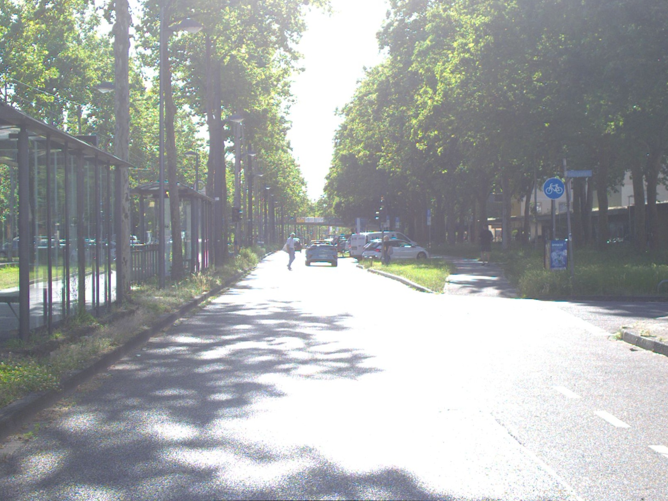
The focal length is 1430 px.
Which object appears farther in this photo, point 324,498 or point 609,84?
point 609,84

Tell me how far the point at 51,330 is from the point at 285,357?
2945mm

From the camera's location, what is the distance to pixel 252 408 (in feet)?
41.6

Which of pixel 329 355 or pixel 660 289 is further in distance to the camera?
pixel 660 289

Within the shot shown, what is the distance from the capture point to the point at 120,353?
16680 millimetres

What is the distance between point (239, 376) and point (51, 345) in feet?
6.86

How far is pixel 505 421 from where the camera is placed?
11898 millimetres

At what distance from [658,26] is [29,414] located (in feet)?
97.5

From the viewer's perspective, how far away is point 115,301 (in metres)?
21.6

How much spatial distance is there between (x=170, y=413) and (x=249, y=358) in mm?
5420

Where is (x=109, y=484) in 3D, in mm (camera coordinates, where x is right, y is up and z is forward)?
(-1408, -1455, 8954)

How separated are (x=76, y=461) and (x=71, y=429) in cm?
156

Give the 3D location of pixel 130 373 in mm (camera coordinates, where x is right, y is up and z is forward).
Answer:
(-2249, -1348, 15782)

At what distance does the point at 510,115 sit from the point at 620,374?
131 feet

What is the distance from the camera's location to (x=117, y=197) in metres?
21.9

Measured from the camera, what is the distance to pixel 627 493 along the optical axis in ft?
28.6

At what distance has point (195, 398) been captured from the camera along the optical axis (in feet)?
44.3

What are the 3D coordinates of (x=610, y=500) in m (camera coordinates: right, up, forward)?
(1.63, -1.47, 8.49)

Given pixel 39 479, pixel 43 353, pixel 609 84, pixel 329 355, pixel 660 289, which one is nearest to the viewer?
pixel 39 479

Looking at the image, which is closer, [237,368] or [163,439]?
[163,439]

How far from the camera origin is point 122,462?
9.76 metres

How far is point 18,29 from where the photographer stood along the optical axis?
203 ft

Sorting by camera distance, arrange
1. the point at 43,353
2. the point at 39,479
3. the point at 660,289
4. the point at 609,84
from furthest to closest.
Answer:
the point at 609,84 > the point at 660,289 > the point at 43,353 > the point at 39,479
